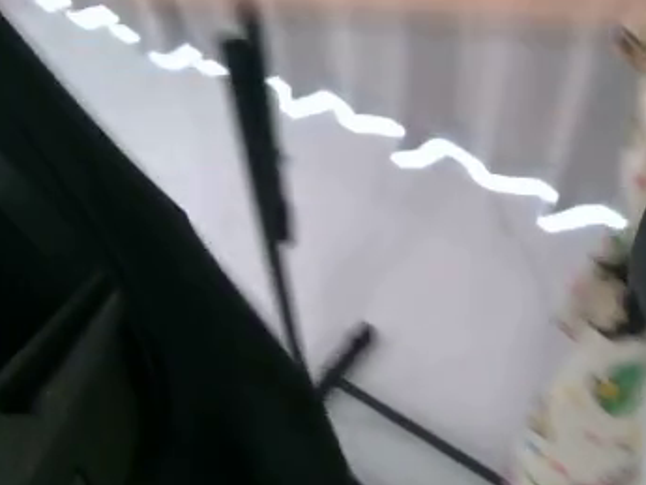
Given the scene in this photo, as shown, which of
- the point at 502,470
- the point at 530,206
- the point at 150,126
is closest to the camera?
the point at 502,470

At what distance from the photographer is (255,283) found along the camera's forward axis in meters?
1.315

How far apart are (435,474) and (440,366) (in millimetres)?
208

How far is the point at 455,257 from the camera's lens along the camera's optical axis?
1.301 meters

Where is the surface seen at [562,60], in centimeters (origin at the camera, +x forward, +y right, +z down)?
(106.8, 43.5, -33.0)

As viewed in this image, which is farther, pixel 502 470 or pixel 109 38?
pixel 109 38

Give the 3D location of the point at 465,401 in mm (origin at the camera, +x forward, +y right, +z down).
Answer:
(1105, 264, 294)

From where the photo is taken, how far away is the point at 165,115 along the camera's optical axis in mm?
1667

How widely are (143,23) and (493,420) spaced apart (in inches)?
59.88

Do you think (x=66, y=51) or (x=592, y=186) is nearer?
(x=592, y=186)

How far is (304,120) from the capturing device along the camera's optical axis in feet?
5.221

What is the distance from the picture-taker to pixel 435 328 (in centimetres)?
120.4

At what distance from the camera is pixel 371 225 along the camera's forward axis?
1.377 m

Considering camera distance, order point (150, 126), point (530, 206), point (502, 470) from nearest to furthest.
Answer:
point (502, 470) < point (530, 206) < point (150, 126)

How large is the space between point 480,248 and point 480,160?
0.199 m

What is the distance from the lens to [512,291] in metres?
1.233

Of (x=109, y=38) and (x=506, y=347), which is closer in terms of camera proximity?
(x=506, y=347)

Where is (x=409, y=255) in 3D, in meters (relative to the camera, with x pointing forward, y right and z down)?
(1.318, 0.190, 0.028)

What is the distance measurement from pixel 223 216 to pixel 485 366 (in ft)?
2.237

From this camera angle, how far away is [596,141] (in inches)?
43.92

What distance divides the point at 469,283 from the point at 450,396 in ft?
0.837

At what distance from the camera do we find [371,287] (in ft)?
4.204

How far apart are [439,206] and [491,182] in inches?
5.14
